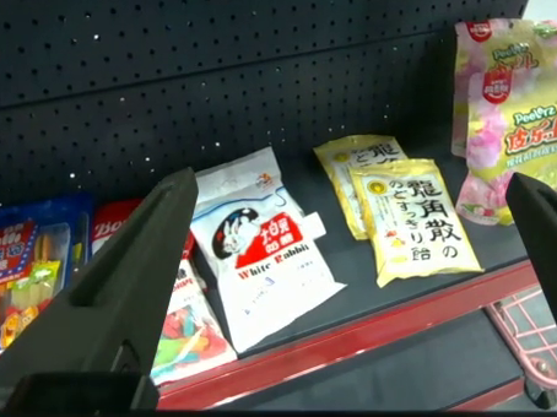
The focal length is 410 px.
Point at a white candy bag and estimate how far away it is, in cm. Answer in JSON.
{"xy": [264, 256], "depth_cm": 46.7}
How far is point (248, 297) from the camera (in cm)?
44.7
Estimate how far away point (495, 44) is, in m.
0.562
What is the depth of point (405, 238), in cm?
50.3
